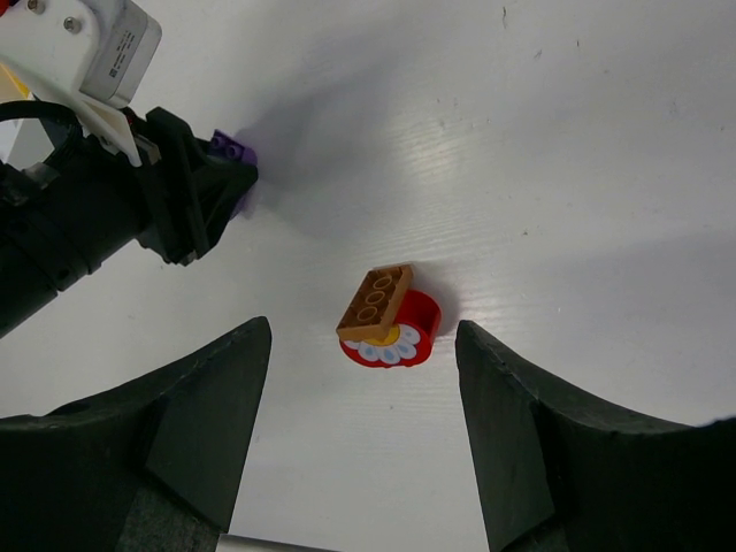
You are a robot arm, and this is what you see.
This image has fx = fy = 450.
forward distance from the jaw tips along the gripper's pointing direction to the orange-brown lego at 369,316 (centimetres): 7.9
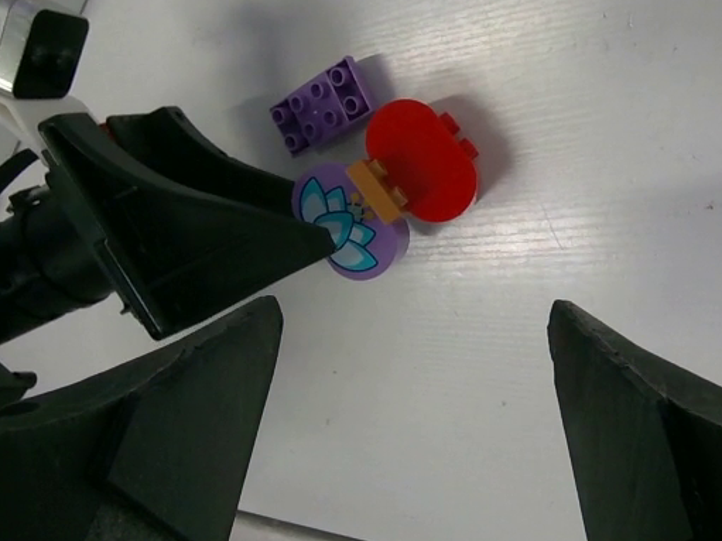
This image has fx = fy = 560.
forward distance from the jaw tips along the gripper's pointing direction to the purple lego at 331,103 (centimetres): 16.4
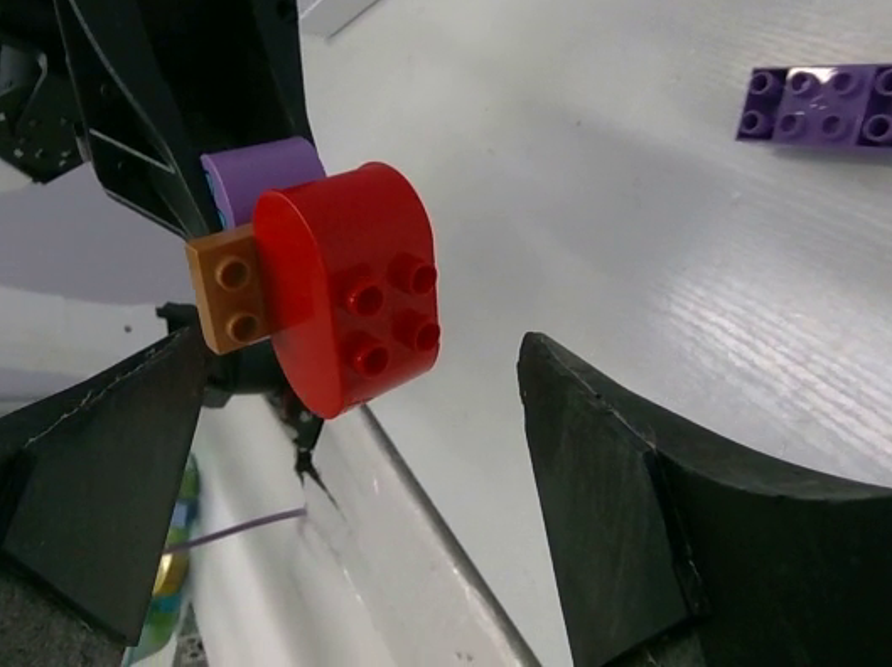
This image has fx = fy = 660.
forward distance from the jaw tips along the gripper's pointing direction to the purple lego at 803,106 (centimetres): 13.2
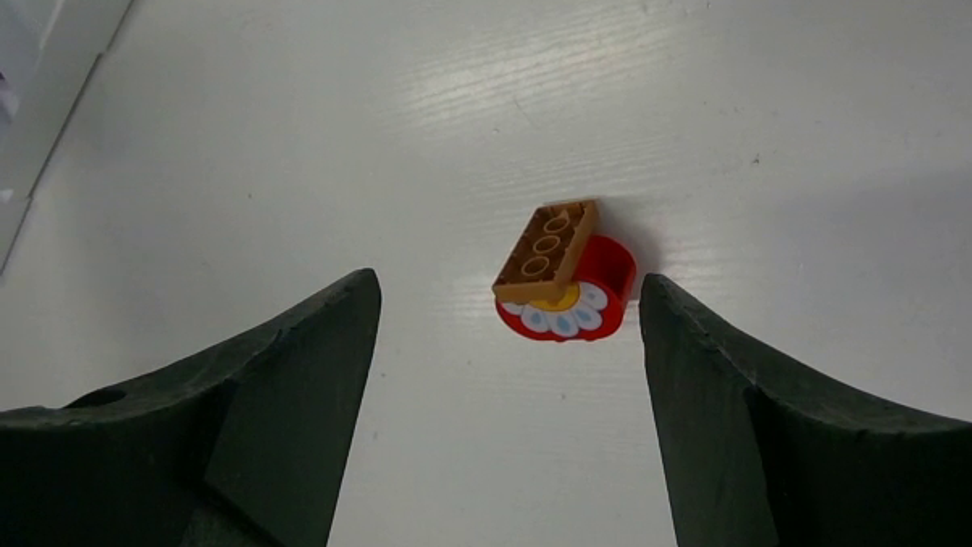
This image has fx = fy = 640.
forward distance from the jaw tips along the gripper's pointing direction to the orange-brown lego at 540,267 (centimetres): 8.2
